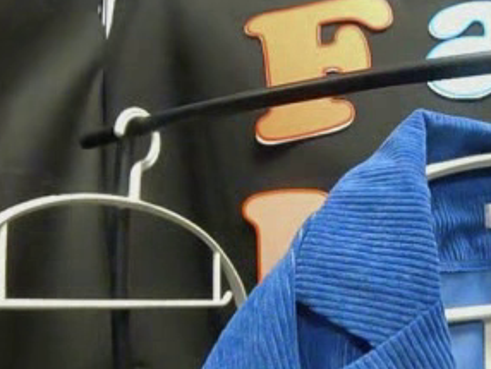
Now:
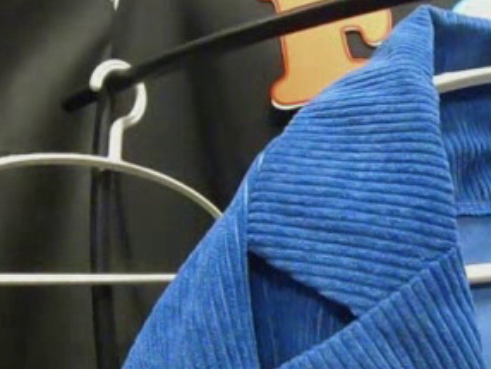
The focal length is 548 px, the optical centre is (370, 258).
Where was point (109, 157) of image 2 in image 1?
[133, 196]
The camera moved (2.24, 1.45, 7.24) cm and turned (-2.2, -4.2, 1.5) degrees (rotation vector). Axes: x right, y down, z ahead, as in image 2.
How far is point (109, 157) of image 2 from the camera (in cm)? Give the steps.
In image 1: (133, 196)
Lens distortion: too large to triangulate
Depth by eye ≈ 38.4 cm
